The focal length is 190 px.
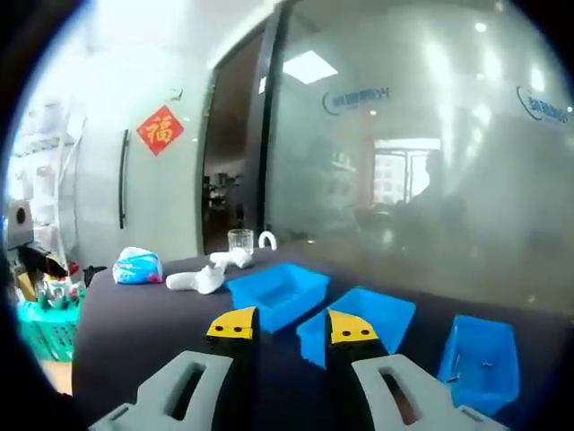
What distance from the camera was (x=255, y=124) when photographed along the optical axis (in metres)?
0.747

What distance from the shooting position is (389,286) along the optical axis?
0.425 m

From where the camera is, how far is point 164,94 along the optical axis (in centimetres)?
103.7

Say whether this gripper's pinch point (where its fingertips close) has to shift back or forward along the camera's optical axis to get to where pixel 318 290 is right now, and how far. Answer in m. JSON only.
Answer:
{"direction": "forward", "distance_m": 0.213}

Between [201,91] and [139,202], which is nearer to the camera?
[139,202]

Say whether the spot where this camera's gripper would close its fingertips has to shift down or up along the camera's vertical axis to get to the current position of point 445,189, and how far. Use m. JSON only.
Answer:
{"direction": "up", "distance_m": 0.133}

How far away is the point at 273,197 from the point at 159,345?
0.674m

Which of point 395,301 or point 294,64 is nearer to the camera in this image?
point 395,301

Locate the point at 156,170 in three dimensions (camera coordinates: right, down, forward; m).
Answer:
(-1.125, -0.417, 1.177)

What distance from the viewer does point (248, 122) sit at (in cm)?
77.5

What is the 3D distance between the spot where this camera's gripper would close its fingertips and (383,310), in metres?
0.222

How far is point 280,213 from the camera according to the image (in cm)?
75.9

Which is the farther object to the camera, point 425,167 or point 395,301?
point 425,167

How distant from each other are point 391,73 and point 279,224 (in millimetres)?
689

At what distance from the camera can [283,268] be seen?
16.43 inches

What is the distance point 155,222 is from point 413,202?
5.464ft

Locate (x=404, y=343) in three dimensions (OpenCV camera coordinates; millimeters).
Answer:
(168, 191, 220)

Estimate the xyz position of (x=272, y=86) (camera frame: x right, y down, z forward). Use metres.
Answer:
(-0.114, -0.621, 0.706)

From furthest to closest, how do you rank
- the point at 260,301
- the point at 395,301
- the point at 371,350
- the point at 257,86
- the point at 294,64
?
the point at 257,86
the point at 294,64
the point at 260,301
the point at 395,301
the point at 371,350

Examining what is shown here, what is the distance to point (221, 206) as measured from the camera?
1.515 meters

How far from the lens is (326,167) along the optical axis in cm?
58.8

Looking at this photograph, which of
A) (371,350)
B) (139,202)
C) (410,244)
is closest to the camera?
(371,350)

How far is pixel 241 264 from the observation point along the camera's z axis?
50.1 centimetres

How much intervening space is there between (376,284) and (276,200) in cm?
50.0

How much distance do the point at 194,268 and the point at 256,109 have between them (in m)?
0.700

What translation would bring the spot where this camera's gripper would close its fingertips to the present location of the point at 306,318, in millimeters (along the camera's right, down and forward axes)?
(5, 114, 178)

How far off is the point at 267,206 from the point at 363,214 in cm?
42.9
